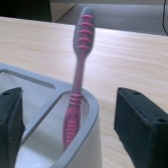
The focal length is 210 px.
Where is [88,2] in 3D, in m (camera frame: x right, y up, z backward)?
(0.028, 0.605, -1.574)

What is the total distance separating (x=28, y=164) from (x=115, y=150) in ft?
0.334

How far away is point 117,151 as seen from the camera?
23.9 centimetres

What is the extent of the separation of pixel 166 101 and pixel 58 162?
0.210 metres

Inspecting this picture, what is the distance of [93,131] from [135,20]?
1.603 meters

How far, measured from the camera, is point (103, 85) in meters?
0.320

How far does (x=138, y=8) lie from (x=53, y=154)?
5.129 feet

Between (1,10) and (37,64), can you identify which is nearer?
(37,64)

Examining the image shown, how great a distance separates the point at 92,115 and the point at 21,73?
8.2cm

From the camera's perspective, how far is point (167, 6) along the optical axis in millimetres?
1411

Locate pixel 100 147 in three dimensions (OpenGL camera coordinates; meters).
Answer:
(0.012, -0.050, -0.165)

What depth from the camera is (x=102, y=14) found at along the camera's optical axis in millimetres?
1738

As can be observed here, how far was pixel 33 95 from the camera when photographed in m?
0.193

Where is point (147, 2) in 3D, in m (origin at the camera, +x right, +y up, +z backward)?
(0.396, 0.520, -1.411)

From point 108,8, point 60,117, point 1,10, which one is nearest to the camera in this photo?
point 60,117

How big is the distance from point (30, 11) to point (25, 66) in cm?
107.9

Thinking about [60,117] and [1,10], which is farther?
[1,10]

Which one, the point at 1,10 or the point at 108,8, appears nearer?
the point at 1,10

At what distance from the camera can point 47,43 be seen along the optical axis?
17.21 inches

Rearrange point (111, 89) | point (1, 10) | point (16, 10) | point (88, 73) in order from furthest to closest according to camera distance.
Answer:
point (16, 10) → point (1, 10) → point (88, 73) → point (111, 89)

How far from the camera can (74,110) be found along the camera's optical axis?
144mm

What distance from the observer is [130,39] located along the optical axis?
0.403 meters

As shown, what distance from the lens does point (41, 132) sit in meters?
0.244
